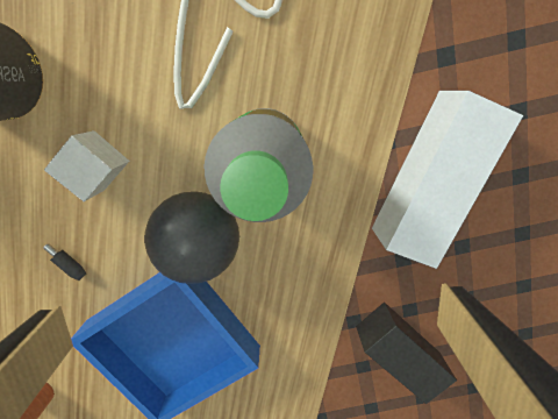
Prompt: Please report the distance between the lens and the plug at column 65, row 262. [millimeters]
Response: about 302 mm

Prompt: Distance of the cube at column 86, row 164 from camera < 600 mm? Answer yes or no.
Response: yes

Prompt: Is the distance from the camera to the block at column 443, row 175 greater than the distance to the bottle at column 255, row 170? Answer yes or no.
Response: yes

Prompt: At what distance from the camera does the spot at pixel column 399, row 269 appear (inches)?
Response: about 12.4 in

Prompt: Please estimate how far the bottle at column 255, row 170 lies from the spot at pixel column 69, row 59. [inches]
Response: about 7.7 in

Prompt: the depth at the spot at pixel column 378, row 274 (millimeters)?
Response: about 318 mm

